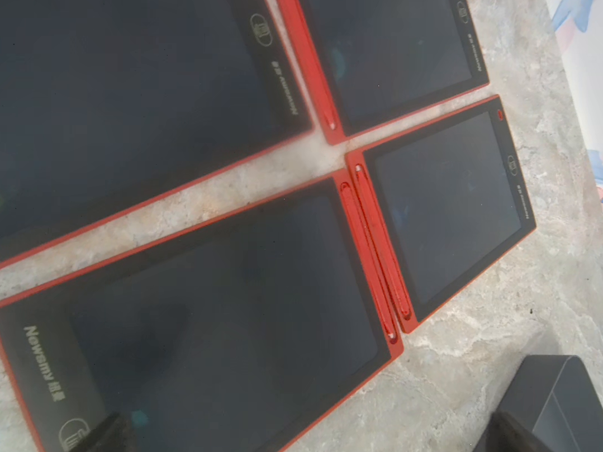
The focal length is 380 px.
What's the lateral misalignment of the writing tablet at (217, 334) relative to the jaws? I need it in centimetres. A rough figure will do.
left 6
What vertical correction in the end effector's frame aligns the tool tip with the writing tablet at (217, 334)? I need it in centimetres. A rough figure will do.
down 7
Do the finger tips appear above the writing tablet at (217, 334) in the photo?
no
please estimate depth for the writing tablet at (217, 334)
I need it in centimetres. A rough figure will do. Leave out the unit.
22
